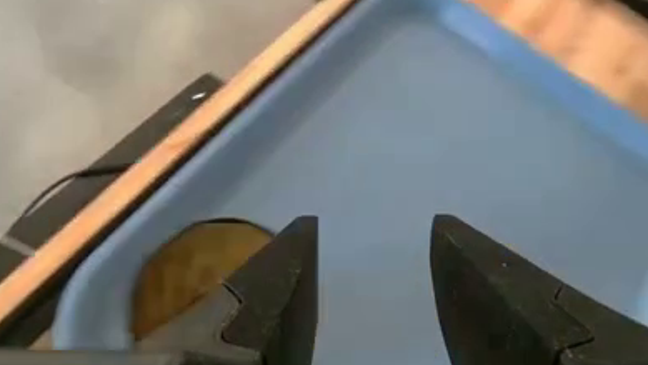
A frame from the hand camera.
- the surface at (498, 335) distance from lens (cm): 7.5
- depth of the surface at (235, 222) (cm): 28.5
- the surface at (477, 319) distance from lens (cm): 8.2
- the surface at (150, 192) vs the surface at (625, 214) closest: surface at (150, 192)
